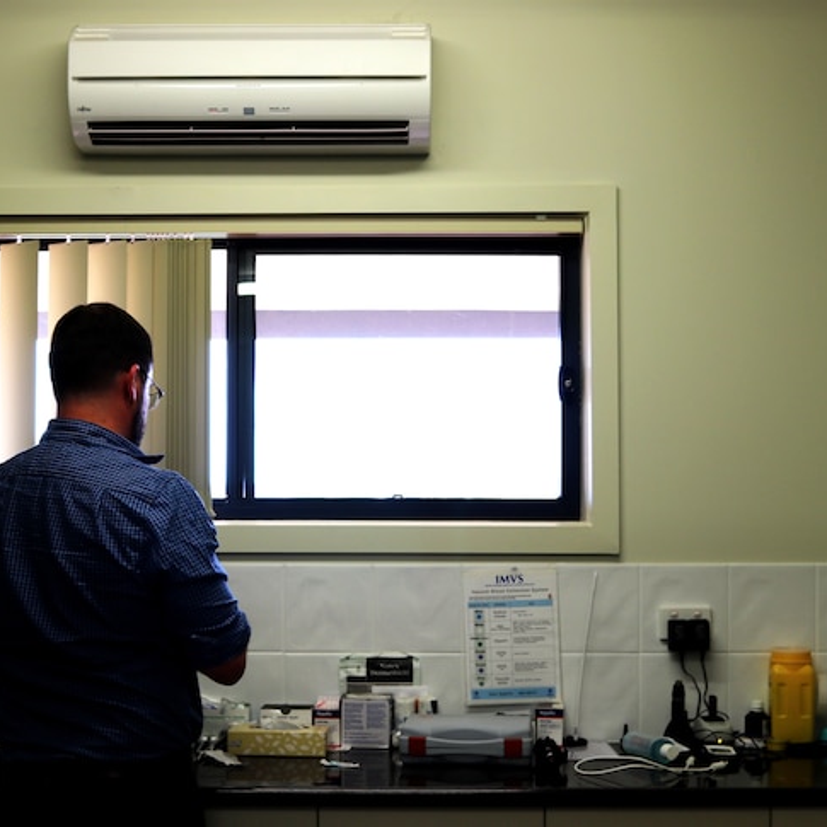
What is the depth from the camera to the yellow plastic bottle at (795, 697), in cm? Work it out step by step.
Opposite edges: (792, 648), (792, 744)
True size across the line of sight ≈ 23.6 cm
Size in pixels = 744 - 648 = 96 px
Focal length ≈ 1100 px
Depth = focal length · true size / size in pixels = 1100 · 23.6 / 96 = 270.4 cm
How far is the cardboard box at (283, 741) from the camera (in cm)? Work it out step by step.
Opposite edges: (226, 741), (327, 741)
True size across the line of sight ≈ 24.0 cm
Size in pixels = 327 - 226 = 101 px
Depth = focal length · true size / size in pixels = 1100 · 24.0 / 101 = 261.4 cm
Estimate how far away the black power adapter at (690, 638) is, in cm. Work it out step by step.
Opposite edges: (663, 638), (711, 638)
True size across the line of sight ≈ 12.1 cm
Size in pixels = 711 - 663 = 48 px
Depth = focal length · true size / size in pixels = 1100 · 12.1 / 48 = 277.3 cm
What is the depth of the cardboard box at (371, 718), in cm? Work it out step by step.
Opposite edges: (369, 693), (369, 750)
True size across the line of sight ≈ 14.0 cm
Size in pixels = 750 - 693 = 57 px
Depth = focal length · true size / size in pixels = 1100 · 14.0 / 57 = 270.2 cm
